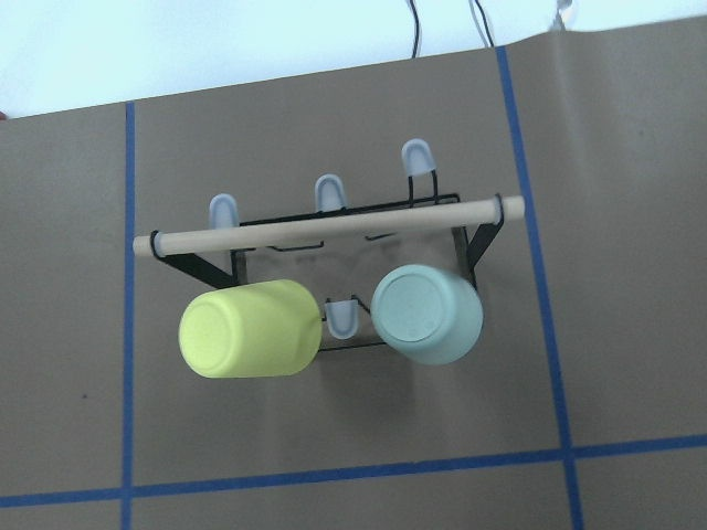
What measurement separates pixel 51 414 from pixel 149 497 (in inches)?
5.09

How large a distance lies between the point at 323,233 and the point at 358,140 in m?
0.228

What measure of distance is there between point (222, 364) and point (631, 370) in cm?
36.1

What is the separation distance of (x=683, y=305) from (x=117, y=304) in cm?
54.2

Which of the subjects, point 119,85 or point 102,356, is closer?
point 102,356

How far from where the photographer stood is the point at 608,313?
47.3 centimetres

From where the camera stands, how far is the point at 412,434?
1.537 ft

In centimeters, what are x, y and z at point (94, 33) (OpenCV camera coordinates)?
(-35.6, -32.1, 70.2)

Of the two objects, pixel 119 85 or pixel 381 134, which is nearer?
pixel 381 134

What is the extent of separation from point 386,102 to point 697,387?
1.302 feet

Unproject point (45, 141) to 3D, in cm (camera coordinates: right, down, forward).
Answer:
(-33.7, -13.7, 56.0)

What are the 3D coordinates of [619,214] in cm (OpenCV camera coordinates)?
(25.3, -5.0, 48.8)

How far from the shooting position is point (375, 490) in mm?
462

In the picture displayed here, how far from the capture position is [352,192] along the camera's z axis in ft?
1.695

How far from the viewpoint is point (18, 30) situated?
2.345ft

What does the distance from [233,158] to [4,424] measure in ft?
1.142

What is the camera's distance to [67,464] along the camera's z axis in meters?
0.490

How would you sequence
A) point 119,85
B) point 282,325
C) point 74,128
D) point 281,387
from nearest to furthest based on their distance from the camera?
point 282,325 < point 281,387 < point 74,128 < point 119,85

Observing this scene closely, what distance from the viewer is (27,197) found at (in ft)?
1.799

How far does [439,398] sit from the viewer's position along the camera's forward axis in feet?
1.550

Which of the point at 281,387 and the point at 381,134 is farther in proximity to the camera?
the point at 381,134

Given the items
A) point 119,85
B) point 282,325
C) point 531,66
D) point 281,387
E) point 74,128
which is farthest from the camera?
point 119,85

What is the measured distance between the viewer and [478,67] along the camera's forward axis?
0.528m
